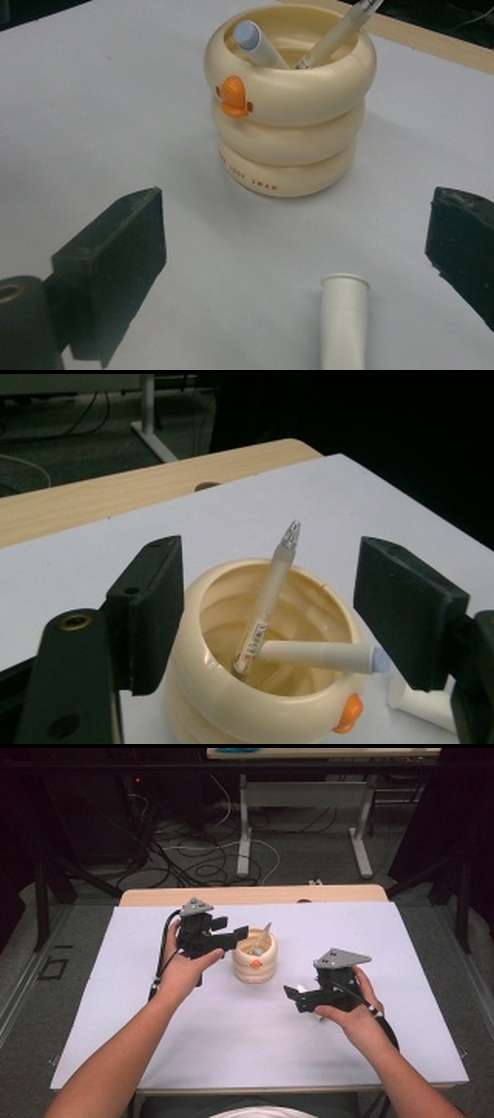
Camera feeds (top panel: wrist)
**Looking at this photo, is pixel (406, 54) or pixel (292, 111) farther from where the picture was taken?
[A] pixel (292, 111)
[B] pixel (406, 54)**
B

**What distance is there between the white tube seen at (343, 316) and the cup seen at (289, 116)?
[A] 0.10 m
[B] 0.06 m**
A

**need distance pixel (198, 218) to pixel (406, 54)
[A] 0.52 m
[B] 0.29 m**
B

